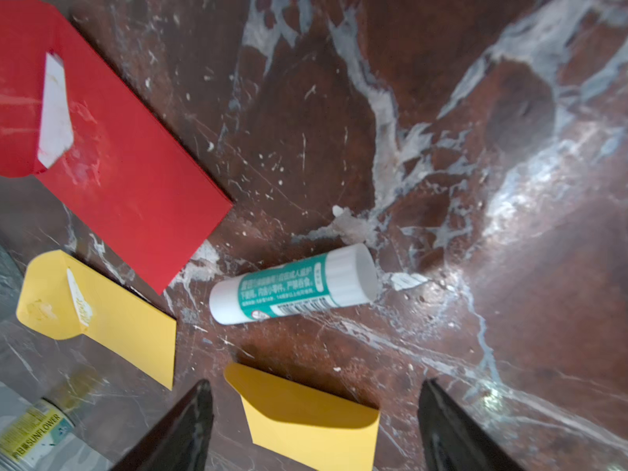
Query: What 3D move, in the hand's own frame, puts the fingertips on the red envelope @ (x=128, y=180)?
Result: left: 0.105 meters, up: 0.048 meters, forward: 0.083 meters
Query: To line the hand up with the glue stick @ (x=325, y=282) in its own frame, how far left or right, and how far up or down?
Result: right: 0.003 meters, up: 0.023 meters
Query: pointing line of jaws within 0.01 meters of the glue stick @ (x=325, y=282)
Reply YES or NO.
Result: NO
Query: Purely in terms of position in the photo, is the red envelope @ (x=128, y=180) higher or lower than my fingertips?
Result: higher
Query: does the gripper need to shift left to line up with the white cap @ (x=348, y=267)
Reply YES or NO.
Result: NO
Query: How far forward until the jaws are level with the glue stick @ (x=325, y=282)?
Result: 0.028 meters
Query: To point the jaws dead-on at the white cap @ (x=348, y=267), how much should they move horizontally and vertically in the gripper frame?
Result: right: 0.013 meters, up: 0.031 meters
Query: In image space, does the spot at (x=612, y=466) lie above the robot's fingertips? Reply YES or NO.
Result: NO
